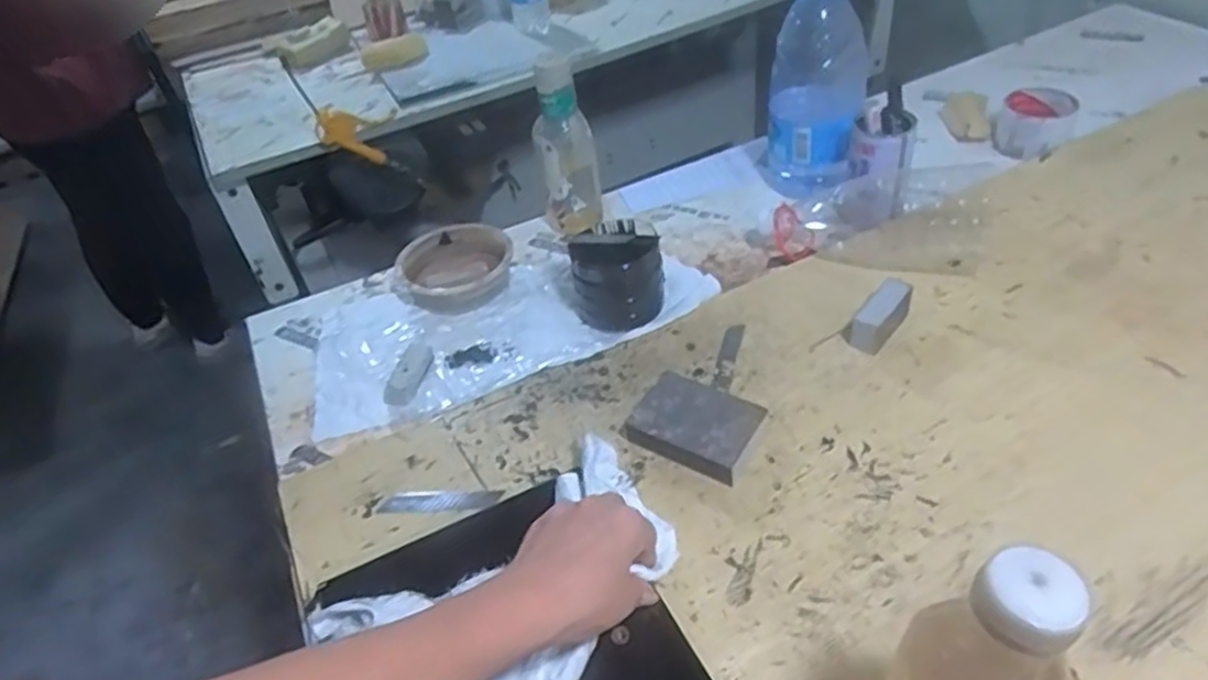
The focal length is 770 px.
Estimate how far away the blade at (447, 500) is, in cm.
63.0
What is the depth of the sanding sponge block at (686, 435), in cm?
63.6
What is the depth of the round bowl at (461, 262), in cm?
86.5
